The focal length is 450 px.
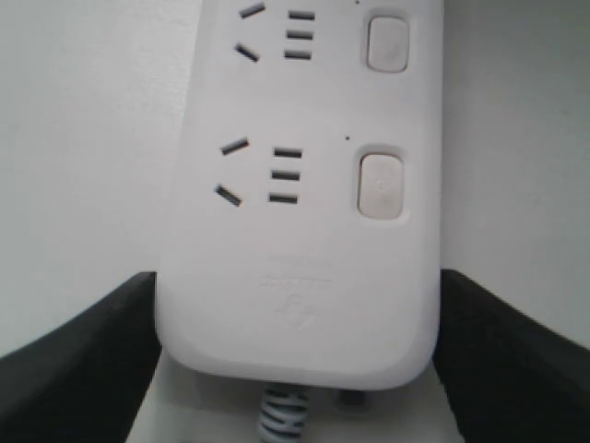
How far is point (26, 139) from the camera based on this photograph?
15.1 cm

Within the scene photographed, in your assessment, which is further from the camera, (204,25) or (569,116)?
(569,116)

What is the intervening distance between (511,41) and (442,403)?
0.125 meters

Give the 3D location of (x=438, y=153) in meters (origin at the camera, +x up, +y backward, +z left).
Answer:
(0.013, -0.123, -0.039)

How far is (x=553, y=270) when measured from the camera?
141mm

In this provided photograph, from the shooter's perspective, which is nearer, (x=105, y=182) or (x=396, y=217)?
(x=396, y=217)

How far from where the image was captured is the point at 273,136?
0.120 metres

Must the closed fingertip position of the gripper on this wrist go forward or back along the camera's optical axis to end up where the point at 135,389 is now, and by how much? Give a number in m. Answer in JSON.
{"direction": "back", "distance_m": 0.031}

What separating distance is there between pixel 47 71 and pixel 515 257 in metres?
0.166

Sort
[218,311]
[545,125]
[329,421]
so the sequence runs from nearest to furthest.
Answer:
1. [218,311]
2. [329,421]
3. [545,125]

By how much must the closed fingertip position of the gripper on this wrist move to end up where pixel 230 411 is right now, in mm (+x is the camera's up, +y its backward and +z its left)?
(-28, -10, 19)

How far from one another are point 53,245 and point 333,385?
9.6cm

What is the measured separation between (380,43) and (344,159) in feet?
0.122

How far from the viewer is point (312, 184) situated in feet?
0.380

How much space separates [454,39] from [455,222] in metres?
0.066

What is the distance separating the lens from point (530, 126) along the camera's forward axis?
15.3cm

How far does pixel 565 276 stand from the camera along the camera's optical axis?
140 mm

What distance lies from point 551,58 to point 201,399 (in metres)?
0.160

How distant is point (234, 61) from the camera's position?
0.127 m

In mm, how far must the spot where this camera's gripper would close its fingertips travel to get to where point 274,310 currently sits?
15

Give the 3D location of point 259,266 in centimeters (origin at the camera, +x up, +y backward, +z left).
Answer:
(-1.6, -11.1, 0.8)

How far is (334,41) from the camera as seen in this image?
0.423 ft

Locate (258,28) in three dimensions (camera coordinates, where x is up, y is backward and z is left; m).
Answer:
(0.049, -0.130, 0.010)

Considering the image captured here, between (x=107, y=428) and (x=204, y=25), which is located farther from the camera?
(x=204, y=25)

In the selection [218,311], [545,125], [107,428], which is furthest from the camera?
[545,125]

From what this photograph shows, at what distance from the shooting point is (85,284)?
139mm

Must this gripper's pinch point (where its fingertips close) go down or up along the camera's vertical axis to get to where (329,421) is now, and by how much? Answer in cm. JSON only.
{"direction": "down", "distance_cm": 3.0}
